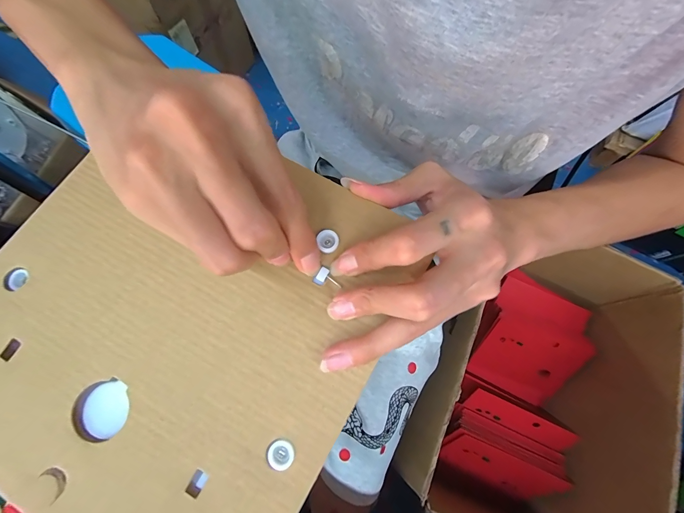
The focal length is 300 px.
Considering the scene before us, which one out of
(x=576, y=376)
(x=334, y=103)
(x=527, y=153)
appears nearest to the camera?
(x=527, y=153)

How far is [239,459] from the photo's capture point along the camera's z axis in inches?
5.84

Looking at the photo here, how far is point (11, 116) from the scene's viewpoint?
657 mm

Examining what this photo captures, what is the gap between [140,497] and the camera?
14.2 cm

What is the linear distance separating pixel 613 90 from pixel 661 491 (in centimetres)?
60.3

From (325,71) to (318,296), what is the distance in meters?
0.205

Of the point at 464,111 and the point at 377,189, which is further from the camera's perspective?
the point at 464,111

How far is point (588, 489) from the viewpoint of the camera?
1.762 ft

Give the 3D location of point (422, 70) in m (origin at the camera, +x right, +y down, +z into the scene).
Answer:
(0.046, -0.106, 0.173)

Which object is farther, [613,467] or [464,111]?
[613,467]

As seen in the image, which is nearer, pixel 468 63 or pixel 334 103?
pixel 468 63

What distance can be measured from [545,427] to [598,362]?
0.193 meters

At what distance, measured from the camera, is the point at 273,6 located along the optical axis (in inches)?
8.51

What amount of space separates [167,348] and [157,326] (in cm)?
1.3

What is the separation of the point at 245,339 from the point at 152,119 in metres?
0.107

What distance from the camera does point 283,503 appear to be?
14.5cm

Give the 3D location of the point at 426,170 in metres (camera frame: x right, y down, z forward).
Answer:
(0.052, -0.052, 0.186)

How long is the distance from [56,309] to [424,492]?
18.88 inches

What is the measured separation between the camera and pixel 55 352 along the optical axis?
162 mm

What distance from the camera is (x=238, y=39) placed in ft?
3.776

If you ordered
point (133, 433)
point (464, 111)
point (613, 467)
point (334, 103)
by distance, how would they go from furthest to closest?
1. point (613, 467)
2. point (334, 103)
3. point (464, 111)
4. point (133, 433)

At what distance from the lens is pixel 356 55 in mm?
208

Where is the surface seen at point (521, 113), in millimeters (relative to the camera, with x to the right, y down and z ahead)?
(109, -86, 183)
